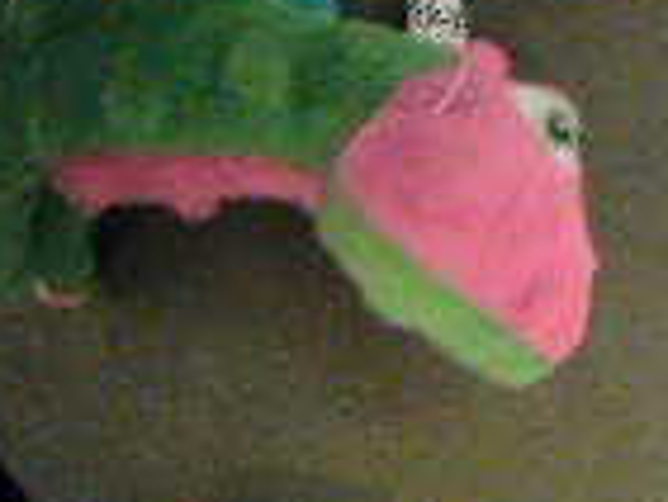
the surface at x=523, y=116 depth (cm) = 5.4
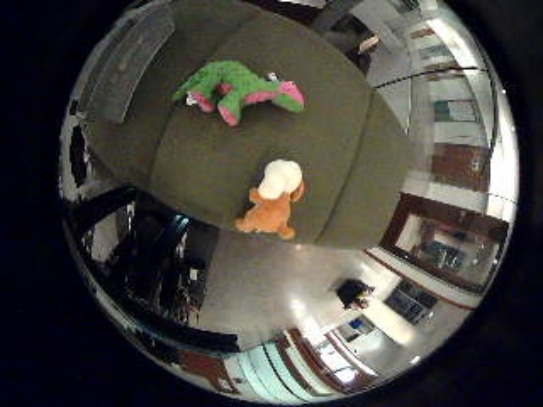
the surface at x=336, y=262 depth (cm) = 118.4
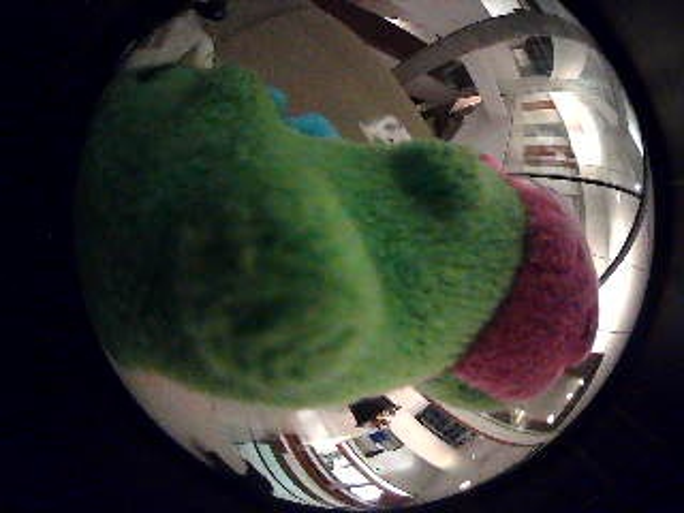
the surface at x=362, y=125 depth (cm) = 26.8
